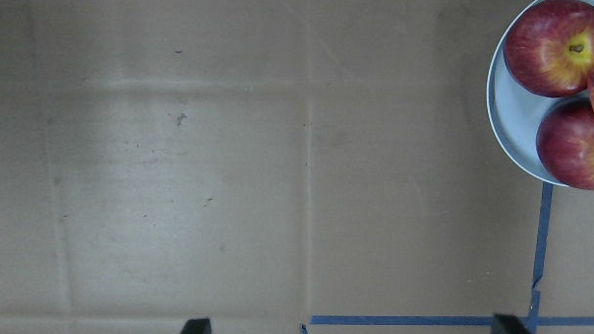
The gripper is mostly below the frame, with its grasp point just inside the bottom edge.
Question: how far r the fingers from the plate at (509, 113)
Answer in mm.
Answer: 323 mm in a straight line.

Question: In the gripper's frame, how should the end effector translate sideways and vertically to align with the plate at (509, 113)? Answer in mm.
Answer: The gripper should go 166 mm right and 79 mm up.

